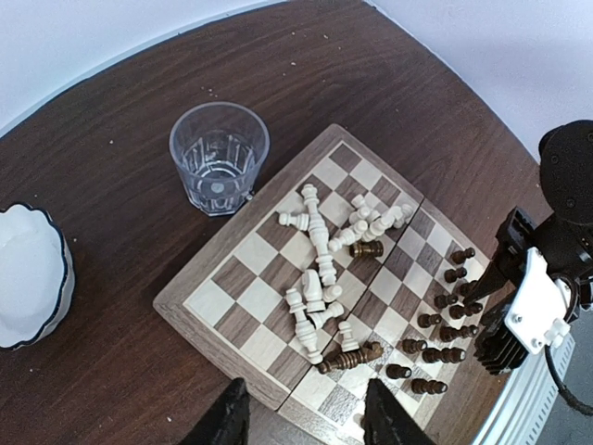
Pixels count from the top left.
Should the hand be moved left or right to match up with the white bowl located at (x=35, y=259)?
Left
teleop check: sideways distance from claw to the board located at (x=225, y=303)? (in mm)
72 millimeters to the left
